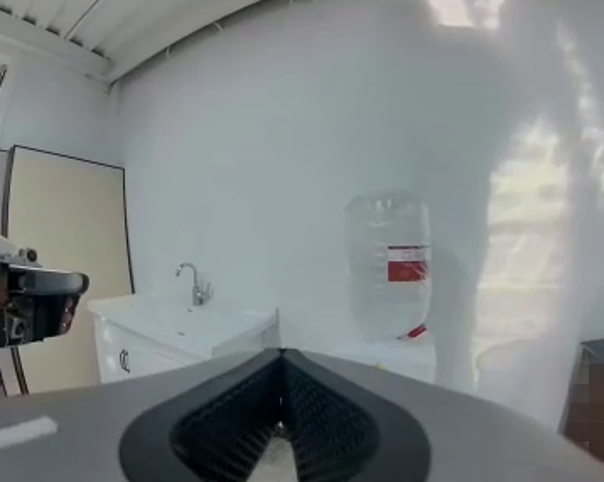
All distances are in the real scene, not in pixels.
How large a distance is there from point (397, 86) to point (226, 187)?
1.084 meters

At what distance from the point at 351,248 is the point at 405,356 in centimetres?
37.6

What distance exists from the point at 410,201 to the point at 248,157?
3.242 ft

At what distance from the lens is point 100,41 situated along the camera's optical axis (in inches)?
59.41

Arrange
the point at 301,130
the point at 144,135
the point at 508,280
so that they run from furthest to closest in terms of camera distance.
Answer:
the point at 144,135 → the point at 301,130 → the point at 508,280

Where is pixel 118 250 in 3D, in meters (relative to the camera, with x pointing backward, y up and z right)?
(-1.780, -0.098, -1.478)

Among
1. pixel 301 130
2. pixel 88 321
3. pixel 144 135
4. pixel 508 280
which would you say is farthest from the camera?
pixel 144 135

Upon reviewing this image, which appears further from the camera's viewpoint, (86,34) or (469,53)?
(86,34)

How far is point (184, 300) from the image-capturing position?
1577 mm

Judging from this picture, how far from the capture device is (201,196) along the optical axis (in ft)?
5.013

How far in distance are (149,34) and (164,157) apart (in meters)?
1.204

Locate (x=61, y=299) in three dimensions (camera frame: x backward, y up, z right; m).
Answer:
(-0.255, -0.085, -0.317)

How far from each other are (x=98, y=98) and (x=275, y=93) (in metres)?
2.056

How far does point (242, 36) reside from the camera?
141.5 centimetres

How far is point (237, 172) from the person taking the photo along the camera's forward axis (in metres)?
1.423

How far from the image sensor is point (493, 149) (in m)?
0.937

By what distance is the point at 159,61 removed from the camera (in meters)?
1.753

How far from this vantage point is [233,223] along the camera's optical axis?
1.436m

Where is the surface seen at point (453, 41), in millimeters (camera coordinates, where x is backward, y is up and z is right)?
(-957, 975, 775)

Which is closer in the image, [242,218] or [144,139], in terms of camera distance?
[242,218]

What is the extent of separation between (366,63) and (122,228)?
2143mm

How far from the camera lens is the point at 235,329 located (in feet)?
3.714

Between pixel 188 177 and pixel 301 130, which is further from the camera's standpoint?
pixel 188 177
